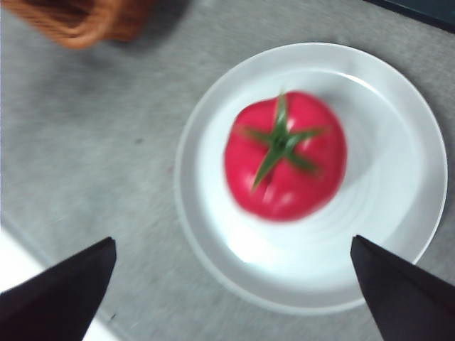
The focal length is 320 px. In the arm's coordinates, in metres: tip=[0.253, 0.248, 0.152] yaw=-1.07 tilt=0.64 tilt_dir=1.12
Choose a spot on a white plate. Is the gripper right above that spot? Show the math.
White plate: at (293, 268)
Going straight down, the gripper lands at: (298, 231)
Gap right in the image ≈ -0.005 m
Gap up in the image ≈ -0.027 m
Image right, in the arm's axes = (cos(yaw), sin(yaw)) = (cos(-1.07), sin(-1.07)) = (0.480, -0.877)
Image up, in the arm's axes = (-sin(yaw), cos(yaw)) = (0.877, 0.480)
Move = gap right × image right + gap up × image up = -0.005 × (0.480, -0.877) + (-0.027) × (0.877, 0.480) = (-0.026, -0.009) m
Goal = tip + move = (0.253, 0.248) + (-0.026, -0.009) = (0.227, 0.239) m
Length of the move = √((-0.026)² + (-0.009)²) = 0.028 m
Lined up (within 0.02 m)? 0.028 ≥ 0.02, so no
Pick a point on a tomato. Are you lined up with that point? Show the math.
Tomato: at (285, 152)
Going straight down, the gripper lands at: (298, 231)
Gap right in the image ≈ 0.007 m (as if seen from straight overhead; perspective puts the point's pixel left of the landing spot)
Gap up in the image ≈ 0.045 m
Image right, in the arm's axes = (cos(yaw), sin(yaw)) = (cos(-1.07), sin(-1.07)) = (0.480, -0.877)
Image up, in the arm's axes = (-sin(yaw), cos(yaw)) = (0.877, 0.480)
Move = gap right × image right + gap up × image up = 0.007 × (0.480, -0.877) + 0.045 × (0.877, 0.480) = (0.043, 0.015) m
Goal = tip + move = (0.253, 0.248) + (0.043, 0.015) = (0.296, 0.263) m
Length of the move = √(0.043² + 0.015²) = 0.046 m
Lined up (within 0.02 m)? 0.046 ≥ 0.02, so no
